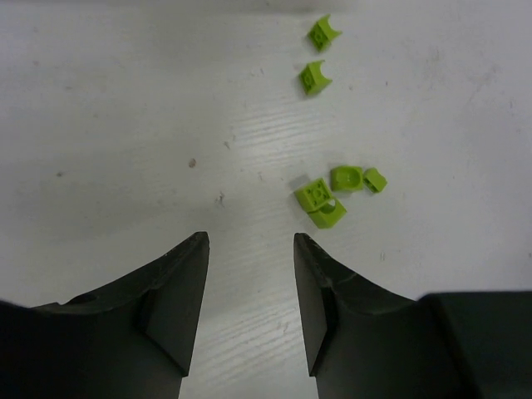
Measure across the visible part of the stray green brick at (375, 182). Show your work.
Physical size ≈ 1.8 cm
Opposite edges: (365, 171), (382, 189)
Size in pixels = √((382 − 365)² + (189 − 171)²) = 25 px
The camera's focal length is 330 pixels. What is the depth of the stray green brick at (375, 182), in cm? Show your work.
Distance from the camera = focal length × physical size / size in pixels = 330 × 1.8 / 25 = 23.8 cm
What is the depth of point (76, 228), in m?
0.172
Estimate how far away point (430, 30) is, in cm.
27.0
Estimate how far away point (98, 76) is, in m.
0.184
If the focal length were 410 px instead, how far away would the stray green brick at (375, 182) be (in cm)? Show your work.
Distance from the camera = focal length × physical size / size in pixels = 410 × 1.8 / 25 = 29.5 cm
